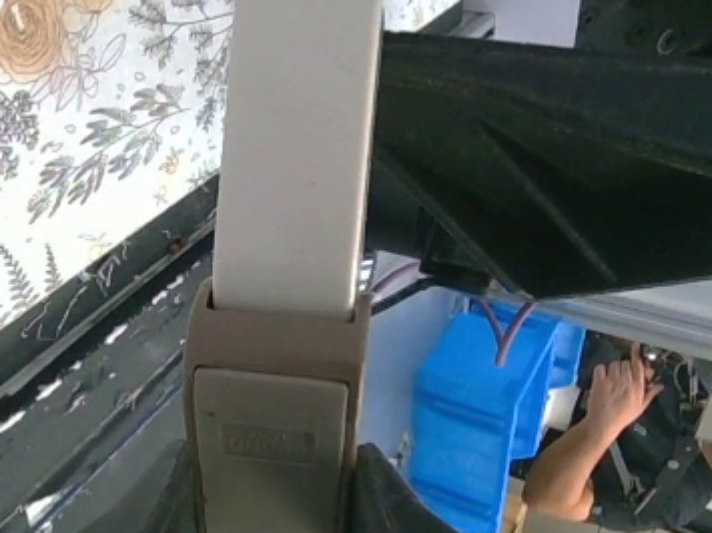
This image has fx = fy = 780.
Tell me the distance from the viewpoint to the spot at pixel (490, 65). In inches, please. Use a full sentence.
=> Along the camera's viewing axis, the spot at pixel (490, 65) is 5.2in out.
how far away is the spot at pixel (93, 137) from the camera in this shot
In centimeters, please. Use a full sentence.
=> The estimated depth of the spot at pixel (93, 137) from the camera is 33.5cm.
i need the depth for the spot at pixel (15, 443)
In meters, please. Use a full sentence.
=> The spot at pixel (15, 443) lies at roughly 0.326m from the camera.
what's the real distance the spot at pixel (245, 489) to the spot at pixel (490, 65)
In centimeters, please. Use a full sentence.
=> The spot at pixel (245, 489) and the spot at pixel (490, 65) sit about 8.1cm from each other.
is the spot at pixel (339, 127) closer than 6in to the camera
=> Yes
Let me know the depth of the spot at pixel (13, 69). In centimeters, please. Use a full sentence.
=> The distance between the lens and the spot at pixel (13, 69) is 28.9cm.
